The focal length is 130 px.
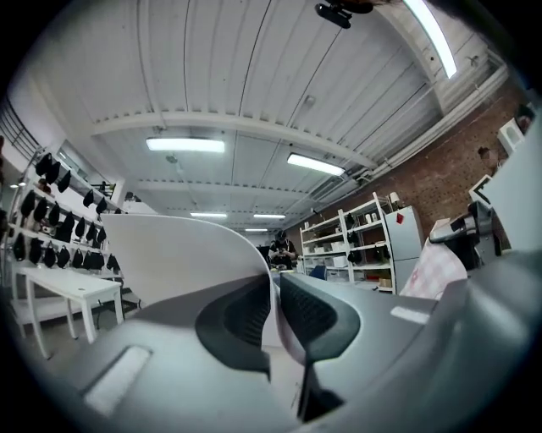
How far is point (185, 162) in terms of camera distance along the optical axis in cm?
219.3

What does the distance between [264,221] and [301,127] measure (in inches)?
155.05

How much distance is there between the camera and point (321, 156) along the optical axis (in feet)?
7.830

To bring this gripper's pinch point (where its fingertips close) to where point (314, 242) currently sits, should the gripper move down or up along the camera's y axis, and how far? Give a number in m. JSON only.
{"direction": "down", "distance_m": 0.913}

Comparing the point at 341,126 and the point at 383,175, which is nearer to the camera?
the point at 341,126

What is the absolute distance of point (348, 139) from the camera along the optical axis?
1.945 m

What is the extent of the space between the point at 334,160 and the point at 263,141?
5.199 feet

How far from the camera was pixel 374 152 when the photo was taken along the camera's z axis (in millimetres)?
2198

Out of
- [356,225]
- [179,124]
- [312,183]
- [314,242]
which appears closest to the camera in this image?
[179,124]

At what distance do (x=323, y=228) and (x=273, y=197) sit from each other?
1.956 metres

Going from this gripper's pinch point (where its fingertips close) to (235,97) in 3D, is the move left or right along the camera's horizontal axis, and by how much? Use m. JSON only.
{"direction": "left", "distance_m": 0.490}

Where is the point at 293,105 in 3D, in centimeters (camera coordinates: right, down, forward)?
(27.0, -145.4, 140.5)

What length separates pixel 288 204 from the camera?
14.872 ft

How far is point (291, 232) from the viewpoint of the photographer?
19.188 feet

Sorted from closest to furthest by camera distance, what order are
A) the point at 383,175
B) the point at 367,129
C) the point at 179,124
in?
1. the point at 179,124
2. the point at 367,129
3. the point at 383,175

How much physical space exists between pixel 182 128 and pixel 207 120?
57.0cm

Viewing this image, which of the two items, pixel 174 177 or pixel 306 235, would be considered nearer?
pixel 174 177

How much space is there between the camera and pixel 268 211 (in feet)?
15.734

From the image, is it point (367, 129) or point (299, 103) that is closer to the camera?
point (299, 103)

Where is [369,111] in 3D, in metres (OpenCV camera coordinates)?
(1.482, -1.570, 1.358)

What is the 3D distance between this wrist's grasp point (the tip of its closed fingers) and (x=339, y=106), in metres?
2.231

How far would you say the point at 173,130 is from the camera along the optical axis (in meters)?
1.472

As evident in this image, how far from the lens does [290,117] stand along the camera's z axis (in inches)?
62.32

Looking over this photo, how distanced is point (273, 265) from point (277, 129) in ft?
7.518

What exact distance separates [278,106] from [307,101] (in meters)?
0.400

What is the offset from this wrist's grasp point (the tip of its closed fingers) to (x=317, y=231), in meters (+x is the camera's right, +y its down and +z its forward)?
(1.516, 0.592, 4.164)

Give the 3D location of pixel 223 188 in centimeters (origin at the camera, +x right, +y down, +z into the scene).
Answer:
(-128.8, -64.7, 317.2)
